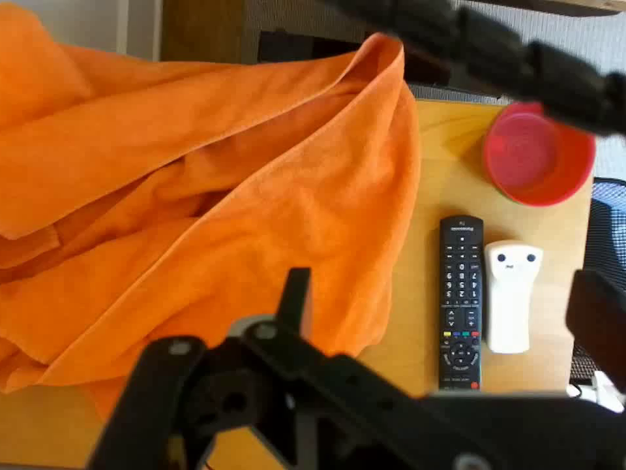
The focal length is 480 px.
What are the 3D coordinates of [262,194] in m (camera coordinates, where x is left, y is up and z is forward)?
(0.057, 0.046, 0.549)

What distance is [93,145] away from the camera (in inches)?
21.54

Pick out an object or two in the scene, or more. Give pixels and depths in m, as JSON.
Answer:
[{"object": "table", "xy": [443, 175], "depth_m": 0.548}]

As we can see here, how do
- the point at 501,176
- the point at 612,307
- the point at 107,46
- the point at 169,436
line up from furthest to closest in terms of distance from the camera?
the point at 107,46
the point at 501,176
the point at 612,307
the point at 169,436

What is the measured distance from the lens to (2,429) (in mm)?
631

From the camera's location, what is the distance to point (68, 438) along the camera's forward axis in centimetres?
62.6

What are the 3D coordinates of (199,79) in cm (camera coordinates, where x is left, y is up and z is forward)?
(12.8, 17.5, 55.3)

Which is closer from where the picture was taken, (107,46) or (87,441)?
(87,441)

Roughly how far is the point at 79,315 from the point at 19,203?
14.0 cm

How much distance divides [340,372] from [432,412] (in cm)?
2.0

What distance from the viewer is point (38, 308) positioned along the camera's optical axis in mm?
547

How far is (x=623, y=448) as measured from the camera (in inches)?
2.71

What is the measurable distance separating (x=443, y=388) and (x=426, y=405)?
0.514 metres

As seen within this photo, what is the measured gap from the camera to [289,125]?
564 mm

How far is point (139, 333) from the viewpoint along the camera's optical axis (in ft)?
1.798

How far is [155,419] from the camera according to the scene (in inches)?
3.49

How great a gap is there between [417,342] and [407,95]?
29.3 centimetres

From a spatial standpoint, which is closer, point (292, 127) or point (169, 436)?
point (169, 436)
